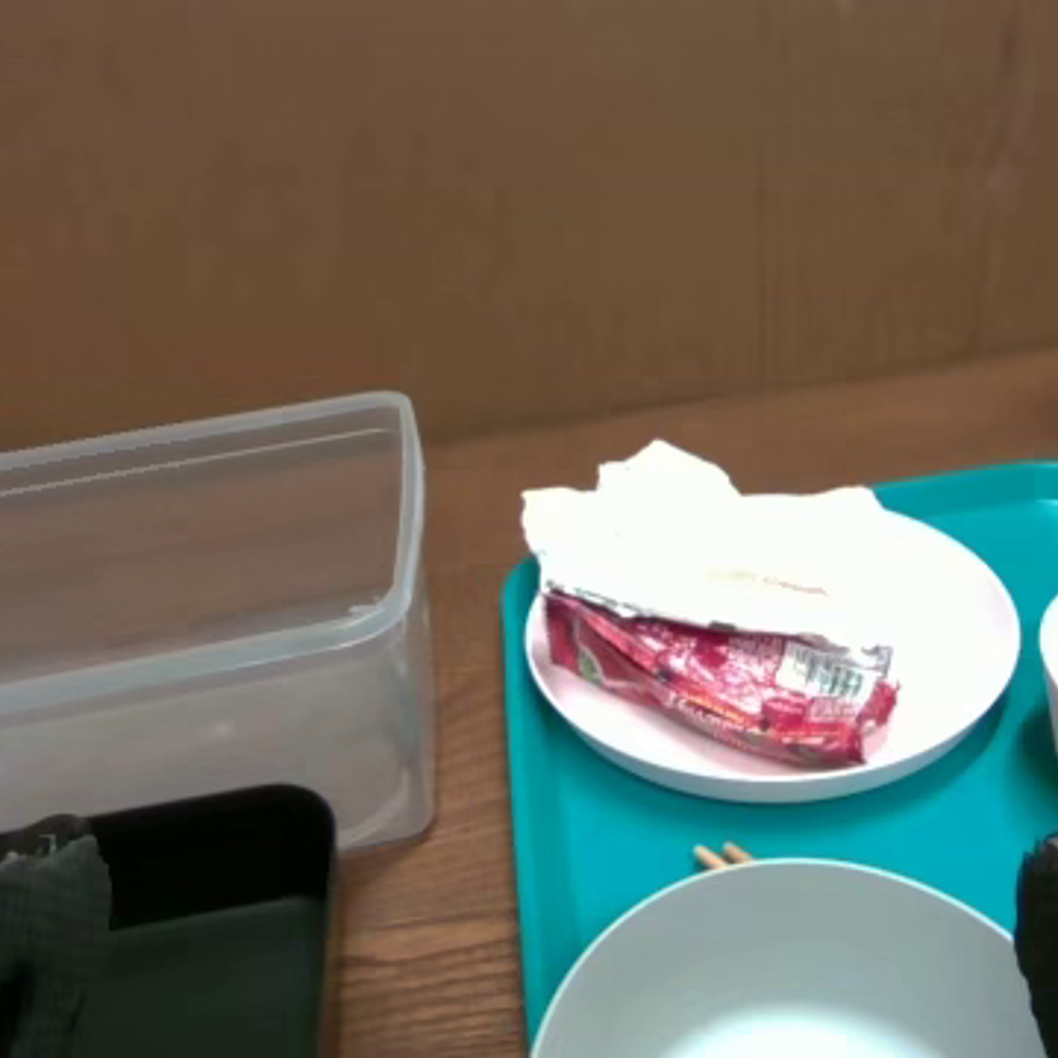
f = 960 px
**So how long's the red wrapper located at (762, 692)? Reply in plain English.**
Measured along its longest side, the red wrapper located at (762, 692) is about 121 millimeters.

